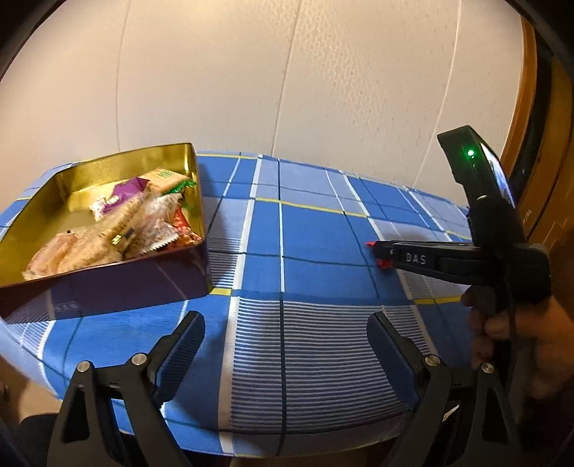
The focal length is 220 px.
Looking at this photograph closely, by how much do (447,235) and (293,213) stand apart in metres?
0.296

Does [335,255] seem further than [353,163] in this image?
No

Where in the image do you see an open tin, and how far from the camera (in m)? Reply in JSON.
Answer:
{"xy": [108, 287], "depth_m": 0.133}

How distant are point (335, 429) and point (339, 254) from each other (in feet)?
0.607

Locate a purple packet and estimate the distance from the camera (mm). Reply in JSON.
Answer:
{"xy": [124, 192], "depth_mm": 207}

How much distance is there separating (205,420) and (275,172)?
0.392 meters

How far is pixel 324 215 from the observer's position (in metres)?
0.311

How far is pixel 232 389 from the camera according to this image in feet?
0.423

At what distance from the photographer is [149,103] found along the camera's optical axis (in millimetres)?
340

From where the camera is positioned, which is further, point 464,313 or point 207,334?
point 464,313

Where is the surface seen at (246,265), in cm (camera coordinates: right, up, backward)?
(-3.9, -1.5, -21.9)

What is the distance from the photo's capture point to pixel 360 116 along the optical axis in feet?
1.351

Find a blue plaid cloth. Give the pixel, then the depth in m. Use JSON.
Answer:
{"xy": [316, 230], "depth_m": 0.280}

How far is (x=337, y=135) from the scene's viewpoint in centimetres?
44.4

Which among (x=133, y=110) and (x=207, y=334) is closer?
(x=207, y=334)

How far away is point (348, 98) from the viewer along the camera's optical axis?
38.2 centimetres

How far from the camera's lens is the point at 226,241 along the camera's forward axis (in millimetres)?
240

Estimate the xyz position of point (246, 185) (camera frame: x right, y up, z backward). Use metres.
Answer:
(-0.063, 0.106, -0.346)

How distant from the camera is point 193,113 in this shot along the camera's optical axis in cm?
38.0

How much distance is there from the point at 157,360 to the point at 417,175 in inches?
25.96
